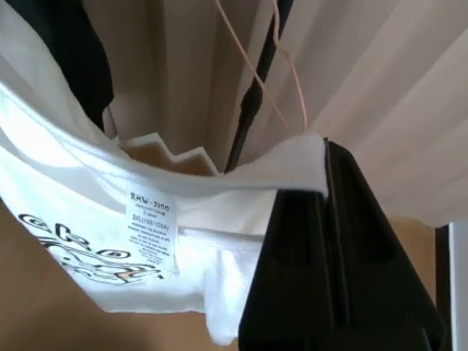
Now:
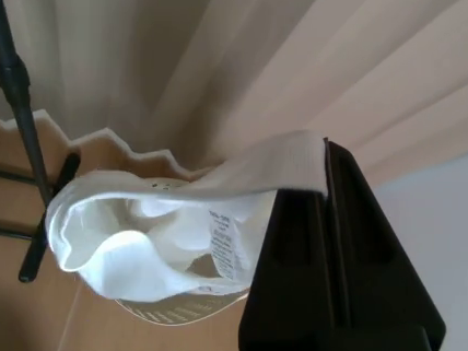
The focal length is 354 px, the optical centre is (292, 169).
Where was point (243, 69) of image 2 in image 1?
[381, 99]
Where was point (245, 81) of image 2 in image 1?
[381, 109]
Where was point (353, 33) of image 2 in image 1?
out of view
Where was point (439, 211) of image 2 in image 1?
out of view
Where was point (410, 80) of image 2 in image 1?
out of view
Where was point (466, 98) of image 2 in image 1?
out of view
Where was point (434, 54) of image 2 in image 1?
out of view
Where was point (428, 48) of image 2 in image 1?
out of view
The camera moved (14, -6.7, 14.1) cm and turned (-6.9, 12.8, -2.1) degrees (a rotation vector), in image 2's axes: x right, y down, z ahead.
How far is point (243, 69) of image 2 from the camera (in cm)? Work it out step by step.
In image 1: (381, 99)
Lens distortion: small
Corrected for the turn = (381, 99) rotated by (6.9, -12.8, 2.1) degrees = (305, 58)
Parallax in x = 305 - 243 = 62 px
Pixels from centre = 305 - 292 = 13 px
Depth = (focal length * move right - pixels from centre * move ahead) / parallax = (354 * 14 - 13 * 14.1) / 62 = (4956 - 183.3) / 62 = 4772.7 / 62 = 77.0 cm
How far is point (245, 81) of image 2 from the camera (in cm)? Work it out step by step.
In image 1: (381, 109)
Lens distortion: small
Corrected for the turn = (381, 109) rotated by (6.9, -12.8, 2.1) degrees = (304, 68)
Parallax in x = 304 - 245 = 59 px
Pixels from centre = 304 - 292 = 12 px
Depth = (focal length * move right - pixels from centre * move ahead) / parallax = (354 * 14 - 12 * 14.1) / 59 = (4956 - 169.2) / 59 = 4786.8 / 59 = 81.1 cm
